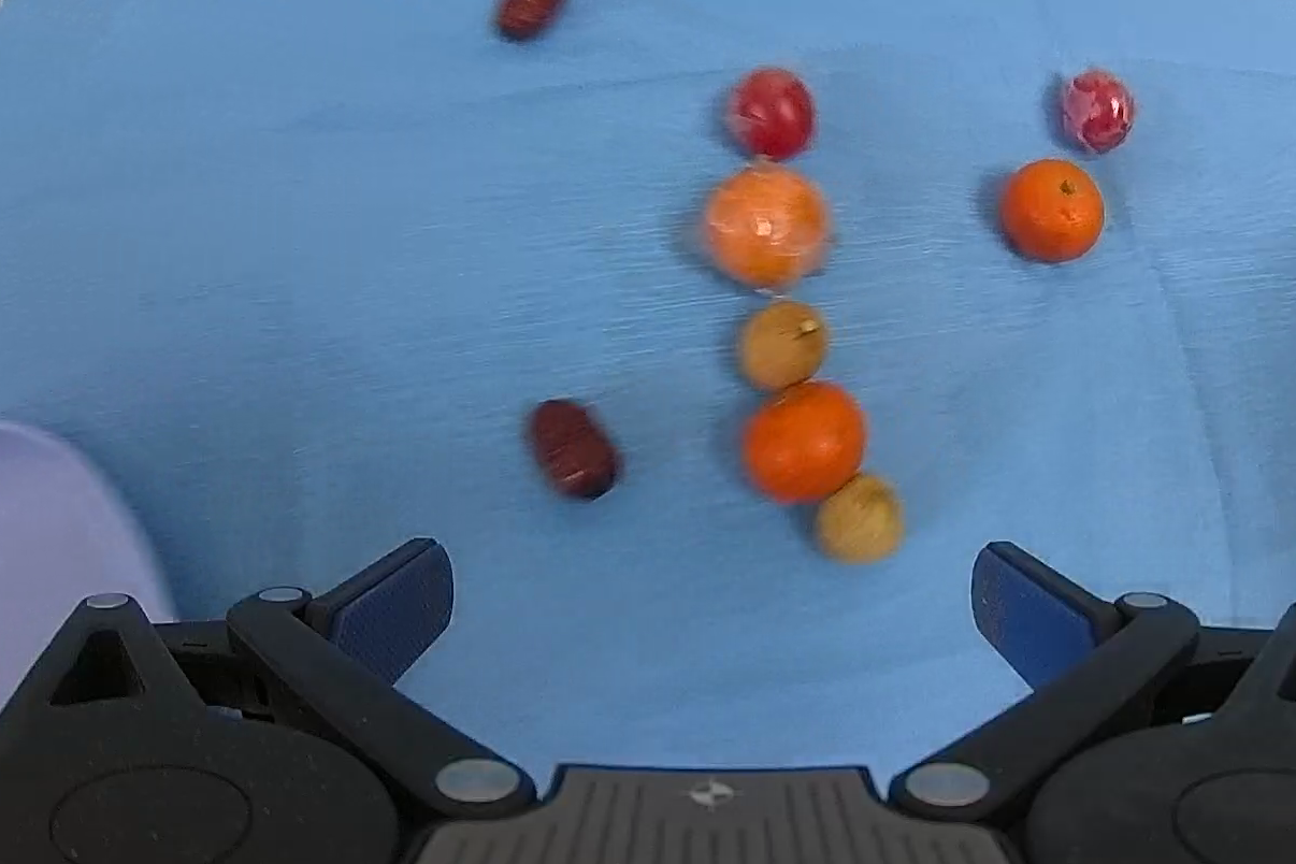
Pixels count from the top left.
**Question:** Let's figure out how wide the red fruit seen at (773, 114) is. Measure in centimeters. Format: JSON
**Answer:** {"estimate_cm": 3}

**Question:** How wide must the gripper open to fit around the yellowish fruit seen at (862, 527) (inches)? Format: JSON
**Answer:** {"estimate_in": 1}

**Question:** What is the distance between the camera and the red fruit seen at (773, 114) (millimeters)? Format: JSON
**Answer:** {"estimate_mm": 258}

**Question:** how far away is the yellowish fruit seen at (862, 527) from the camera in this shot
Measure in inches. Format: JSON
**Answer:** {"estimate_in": 9}

